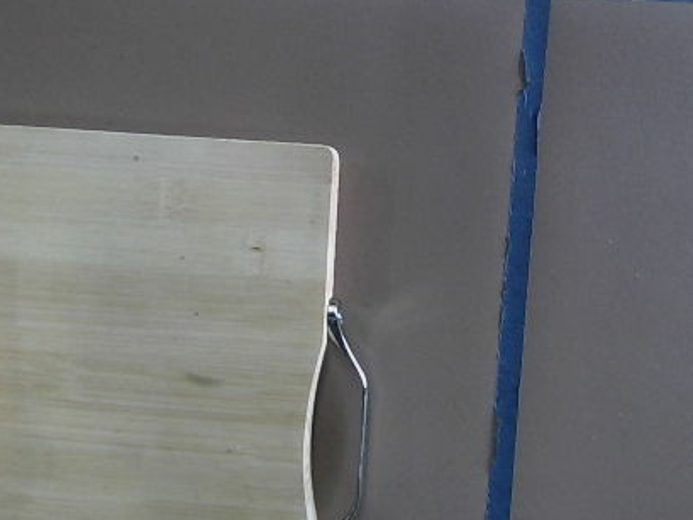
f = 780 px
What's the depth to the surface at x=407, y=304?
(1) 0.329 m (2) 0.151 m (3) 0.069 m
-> (1) 0.329 m
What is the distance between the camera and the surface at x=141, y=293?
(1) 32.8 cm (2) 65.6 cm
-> (1) 32.8 cm
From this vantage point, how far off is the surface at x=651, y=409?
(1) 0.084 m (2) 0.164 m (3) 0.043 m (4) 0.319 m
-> (4) 0.319 m
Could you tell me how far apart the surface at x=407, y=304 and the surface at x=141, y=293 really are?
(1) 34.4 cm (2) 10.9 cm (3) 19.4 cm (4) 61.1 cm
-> (2) 10.9 cm
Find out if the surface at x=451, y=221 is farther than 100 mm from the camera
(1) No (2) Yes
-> (2) Yes
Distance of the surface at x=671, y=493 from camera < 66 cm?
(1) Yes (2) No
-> (1) Yes
